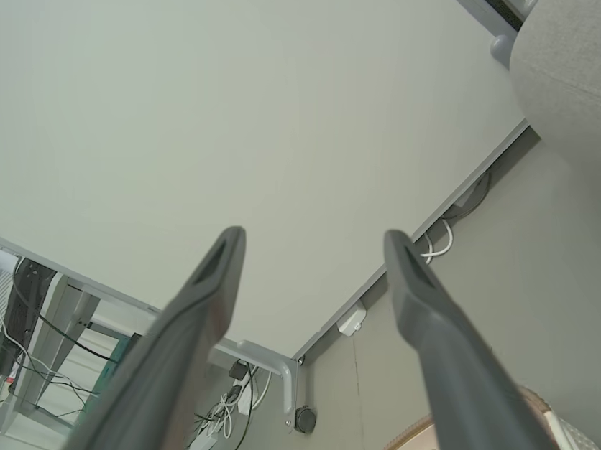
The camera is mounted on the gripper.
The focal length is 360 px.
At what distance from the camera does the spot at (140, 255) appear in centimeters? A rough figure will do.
87
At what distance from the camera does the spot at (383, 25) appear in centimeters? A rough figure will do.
60
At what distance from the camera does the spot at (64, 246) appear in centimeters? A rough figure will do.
85
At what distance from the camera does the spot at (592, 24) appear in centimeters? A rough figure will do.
26
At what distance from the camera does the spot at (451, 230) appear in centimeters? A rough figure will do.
83
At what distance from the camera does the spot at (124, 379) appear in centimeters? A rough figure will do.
6
